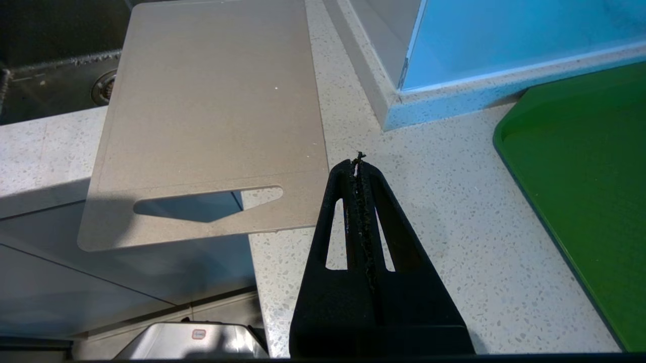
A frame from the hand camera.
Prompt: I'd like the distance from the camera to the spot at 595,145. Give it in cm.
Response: About 37.6 cm.

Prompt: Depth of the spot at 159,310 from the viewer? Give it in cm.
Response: About 106.4 cm.

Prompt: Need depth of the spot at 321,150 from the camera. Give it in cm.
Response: About 36.5 cm.

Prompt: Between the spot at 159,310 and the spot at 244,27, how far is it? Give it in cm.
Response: About 98.4 cm.

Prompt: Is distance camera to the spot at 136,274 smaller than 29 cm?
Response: No.

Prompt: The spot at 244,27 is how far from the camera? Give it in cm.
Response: About 45.9 cm.

